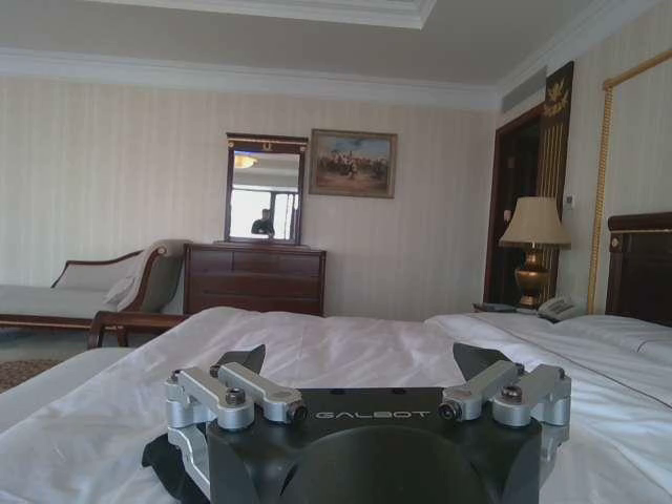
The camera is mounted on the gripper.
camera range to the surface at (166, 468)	0.60 metres
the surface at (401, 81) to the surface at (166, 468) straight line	3.84 metres
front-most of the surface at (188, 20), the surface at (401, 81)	The surface at (188, 20)
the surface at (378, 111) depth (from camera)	3.83 metres
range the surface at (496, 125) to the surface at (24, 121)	4.26 metres
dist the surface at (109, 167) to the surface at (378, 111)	2.49 metres
